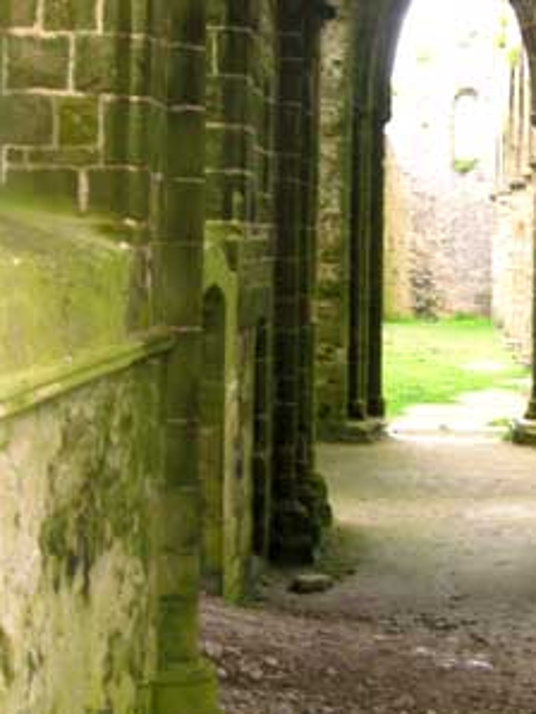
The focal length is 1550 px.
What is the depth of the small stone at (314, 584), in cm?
982.4
